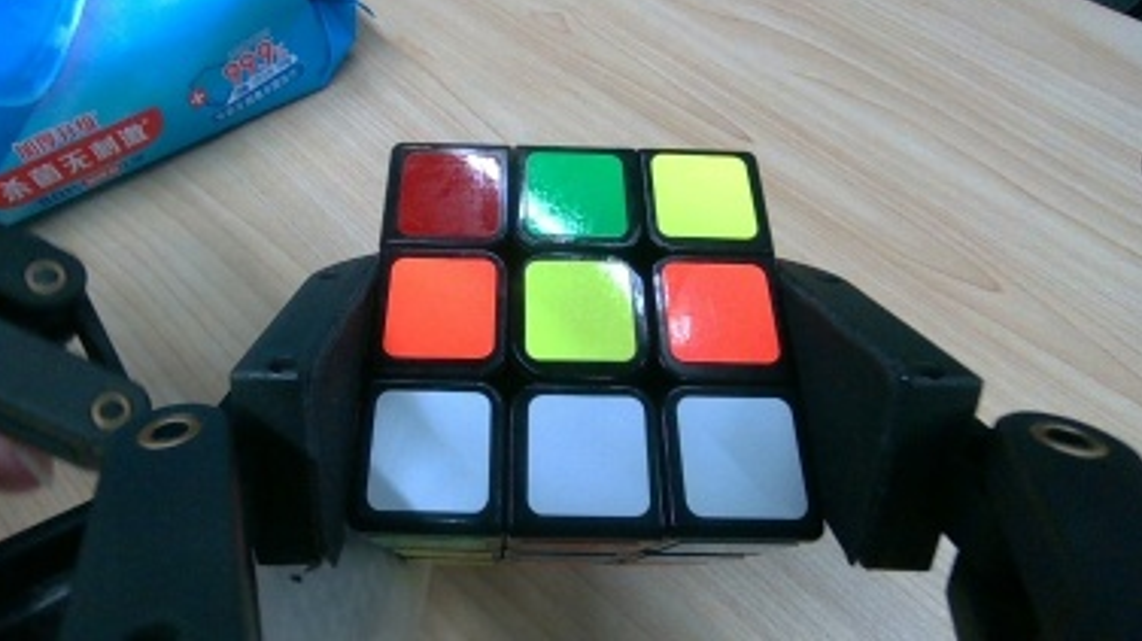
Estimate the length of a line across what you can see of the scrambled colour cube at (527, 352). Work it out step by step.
Physical size: about 4.9 cm
Endpoints: (375, 352), (788, 352)
Size in the image = 788 - 375 = 413 px
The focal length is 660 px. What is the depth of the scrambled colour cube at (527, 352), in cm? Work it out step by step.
Distance = focal length * physical size / size in the image = 660 * 4.9 / 413 = 7.8 cm
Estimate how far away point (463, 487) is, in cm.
6.9
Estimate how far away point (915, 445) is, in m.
0.061
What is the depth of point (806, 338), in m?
0.076
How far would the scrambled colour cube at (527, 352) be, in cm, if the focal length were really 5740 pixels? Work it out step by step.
Distance = focal length * physical size / size in the image = 5740 * 4.9 / 413 = 68.1 cm
